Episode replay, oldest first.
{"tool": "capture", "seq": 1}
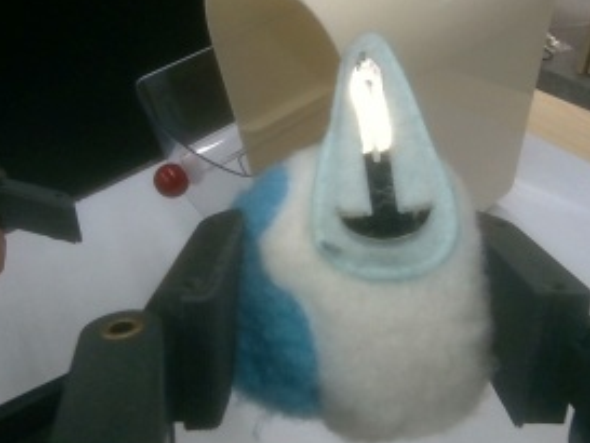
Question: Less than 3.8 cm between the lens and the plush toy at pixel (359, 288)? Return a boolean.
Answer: False

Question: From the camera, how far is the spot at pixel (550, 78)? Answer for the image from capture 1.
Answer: 165.4 cm.

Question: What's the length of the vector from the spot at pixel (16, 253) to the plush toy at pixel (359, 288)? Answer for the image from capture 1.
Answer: 42.5 cm.

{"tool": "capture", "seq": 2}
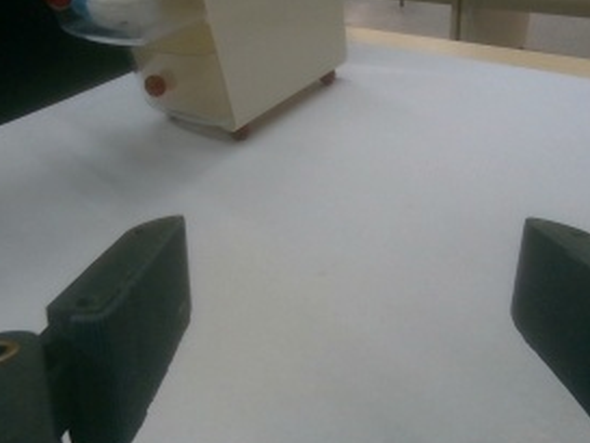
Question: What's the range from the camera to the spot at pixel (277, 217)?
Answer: 31.2 cm.

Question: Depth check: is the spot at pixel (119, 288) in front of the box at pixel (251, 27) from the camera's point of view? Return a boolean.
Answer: True

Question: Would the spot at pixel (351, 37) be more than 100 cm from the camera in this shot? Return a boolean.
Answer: False

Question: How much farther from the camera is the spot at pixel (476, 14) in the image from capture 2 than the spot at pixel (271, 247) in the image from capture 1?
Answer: 163.7 cm.

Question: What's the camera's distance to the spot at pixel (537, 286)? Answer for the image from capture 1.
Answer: 7.1 cm.

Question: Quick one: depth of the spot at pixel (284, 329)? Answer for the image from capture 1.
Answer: 8.4 cm.

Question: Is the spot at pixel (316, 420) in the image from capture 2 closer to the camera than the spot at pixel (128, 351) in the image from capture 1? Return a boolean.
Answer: False

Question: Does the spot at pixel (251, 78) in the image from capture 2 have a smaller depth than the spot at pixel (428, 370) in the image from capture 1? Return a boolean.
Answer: False

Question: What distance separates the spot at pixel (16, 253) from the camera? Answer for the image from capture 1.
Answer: 42.0 cm.

